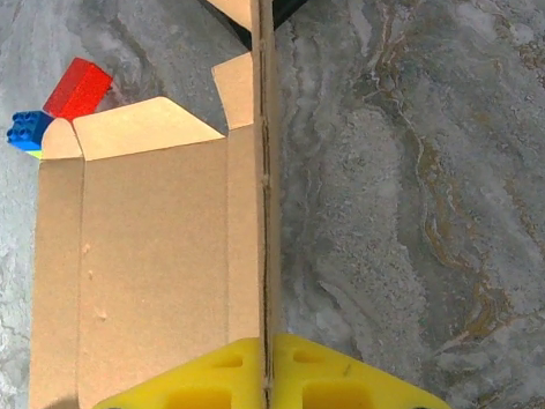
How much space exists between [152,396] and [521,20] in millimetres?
331

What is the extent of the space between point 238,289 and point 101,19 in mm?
378

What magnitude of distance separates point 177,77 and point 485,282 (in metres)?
0.296

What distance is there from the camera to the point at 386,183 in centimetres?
29.8

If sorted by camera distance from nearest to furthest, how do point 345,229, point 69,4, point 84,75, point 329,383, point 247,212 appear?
point 329,383 → point 247,212 → point 345,229 → point 84,75 → point 69,4

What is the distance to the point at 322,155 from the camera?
322 mm

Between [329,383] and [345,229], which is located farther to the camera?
[345,229]

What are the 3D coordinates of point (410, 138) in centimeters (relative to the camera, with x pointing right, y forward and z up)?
(9.2, 30.1, 4.4)

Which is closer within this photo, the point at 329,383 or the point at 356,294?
the point at 329,383

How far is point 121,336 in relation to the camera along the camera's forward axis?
0.790 ft

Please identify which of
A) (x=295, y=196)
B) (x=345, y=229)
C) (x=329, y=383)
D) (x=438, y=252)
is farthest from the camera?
(x=295, y=196)

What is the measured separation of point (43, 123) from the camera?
40.3 cm

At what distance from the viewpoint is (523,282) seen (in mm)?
251

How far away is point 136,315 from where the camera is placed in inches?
9.53

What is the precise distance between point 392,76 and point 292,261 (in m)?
0.149

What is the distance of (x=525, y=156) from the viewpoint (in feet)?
0.888

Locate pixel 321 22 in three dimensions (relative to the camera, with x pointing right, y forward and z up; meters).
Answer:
(0.039, 0.359, 0.147)

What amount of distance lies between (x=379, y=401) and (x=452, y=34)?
0.308m

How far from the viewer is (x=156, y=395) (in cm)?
6.9

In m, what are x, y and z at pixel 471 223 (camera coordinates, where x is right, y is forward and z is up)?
(0.118, 0.270, -0.011)

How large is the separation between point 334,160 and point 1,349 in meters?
0.319

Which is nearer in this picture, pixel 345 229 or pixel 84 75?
pixel 345 229

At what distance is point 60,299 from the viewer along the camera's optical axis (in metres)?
0.250
